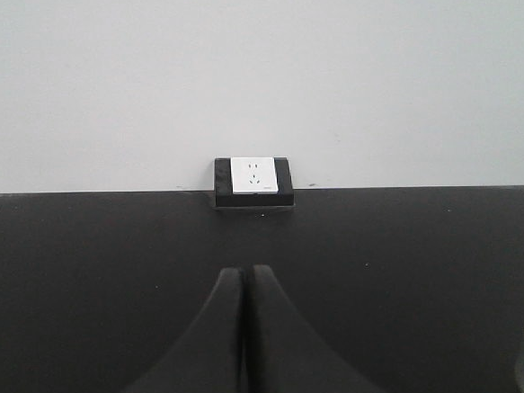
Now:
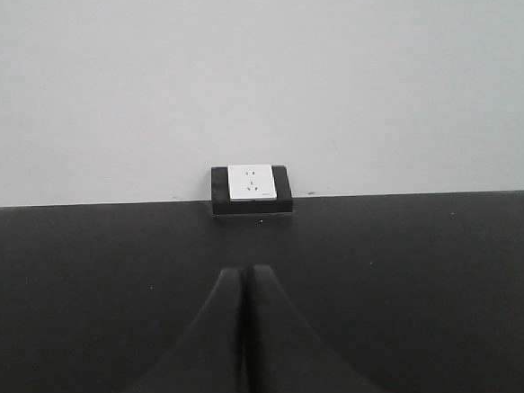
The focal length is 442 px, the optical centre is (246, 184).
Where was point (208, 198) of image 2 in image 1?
[212, 188]
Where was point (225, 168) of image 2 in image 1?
[228, 160]
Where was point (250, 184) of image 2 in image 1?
[252, 177]
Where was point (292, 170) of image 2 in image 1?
[294, 162]
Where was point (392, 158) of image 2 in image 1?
[392, 152]
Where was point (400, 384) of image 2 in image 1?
[389, 391]
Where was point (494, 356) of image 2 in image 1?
[478, 364]
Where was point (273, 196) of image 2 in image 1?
[275, 190]
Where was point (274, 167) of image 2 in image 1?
[276, 160]
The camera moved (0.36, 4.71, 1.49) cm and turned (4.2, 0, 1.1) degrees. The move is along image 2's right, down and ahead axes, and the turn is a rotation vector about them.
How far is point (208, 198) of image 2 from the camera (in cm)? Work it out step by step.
Match in image 1: (212, 188)
Lens distortion: small
Without the rotation = (212, 188) rotated by (-4.2, 0, -1.1) degrees = (212, 221)
Parallax in y = 221 − 198 = 23 px
Pixels from centre = 221 − 184 = 37 px
Depth = (focal length × move down − pixels from centre × move ahead) / parallax = (442 × 4.71 − 37 × 1.49) / 23 = (2081.82 − 55.13) / 23 = 2026.69 / 23 = 88.1 cm
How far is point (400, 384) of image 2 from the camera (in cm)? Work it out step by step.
Match in image 1: (389, 391)
Lens distortion: small
Without the rotation = (389, 391) rotated by (-4.2, 0, -1.1) degrees = (399, 429)
Parallax in y = 429 − 384 = 45 px
Pixels from centre = 429 − 184 = 245 px
Depth = (focal length × move down − pixels from centre × move ahead) / parallax = (442 × 4.71 − 245 × 1.49) / 45 = (2081.82 − 365.05) / 45 = 1716.77 / 45 = 38.2 cm
